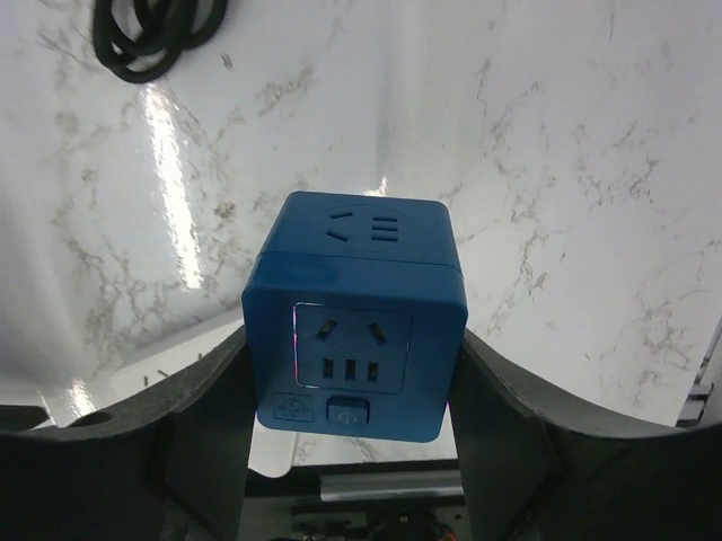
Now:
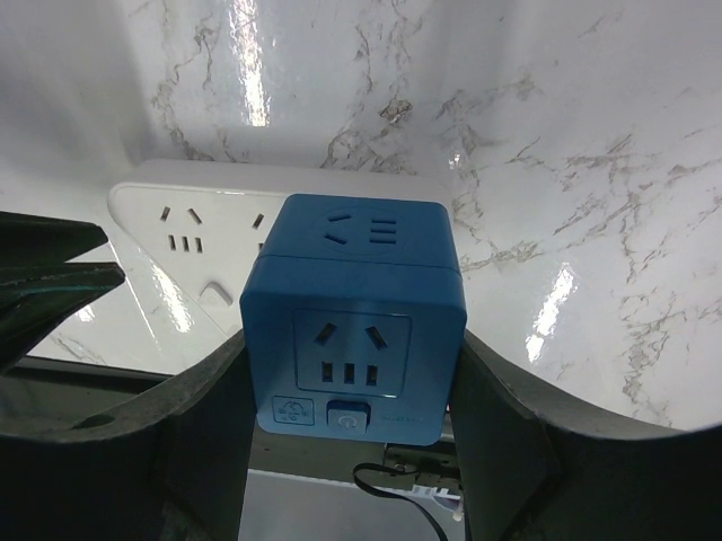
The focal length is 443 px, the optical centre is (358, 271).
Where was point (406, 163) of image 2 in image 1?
[241, 245]
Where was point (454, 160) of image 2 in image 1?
hidden
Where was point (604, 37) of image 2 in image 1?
[337, 153]
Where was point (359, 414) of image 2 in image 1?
moved
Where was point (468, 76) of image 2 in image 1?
[265, 183]
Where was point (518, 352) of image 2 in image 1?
hidden
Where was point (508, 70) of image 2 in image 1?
[288, 177]
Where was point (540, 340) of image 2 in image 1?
hidden
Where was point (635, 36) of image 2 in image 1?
[355, 150]
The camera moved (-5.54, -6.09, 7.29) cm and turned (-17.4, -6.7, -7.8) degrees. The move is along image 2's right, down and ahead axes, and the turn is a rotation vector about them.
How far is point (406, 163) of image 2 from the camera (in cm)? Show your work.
Match in image 1: (241, 245)
Lens distortion: small
Corrected for the turn = (241, 245) rotated by (17.4, 6.7, 7.8) degrees = (303, 92)
Parallax in x = 303 - 406 = -103 px
Pixels from centre = 303 - 358 = -55 px
Depth = (focal length * move right - pixels from centre * move ahead) / parallax = (443 * (-5.54) - (-55) * 7.29) / (-103) = (-2454.22 - (-400.95)) / (-103) = -2053.27 / (-103) = 19.9 cm
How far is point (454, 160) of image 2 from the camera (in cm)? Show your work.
Match in image 1: hidden, so can't triangulate
Estimated depth: about 19.3 cm
